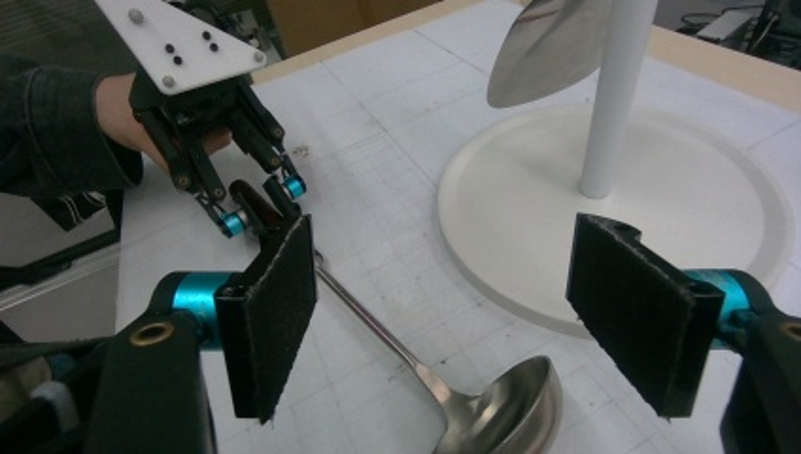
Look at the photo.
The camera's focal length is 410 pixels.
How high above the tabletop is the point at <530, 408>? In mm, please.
19
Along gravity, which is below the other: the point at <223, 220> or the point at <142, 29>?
point at <223, 220>
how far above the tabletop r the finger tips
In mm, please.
125
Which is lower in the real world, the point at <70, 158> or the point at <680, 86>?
point at <680, 86>
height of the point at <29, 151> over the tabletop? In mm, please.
77
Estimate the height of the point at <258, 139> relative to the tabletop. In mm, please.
63
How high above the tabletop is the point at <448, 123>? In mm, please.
0
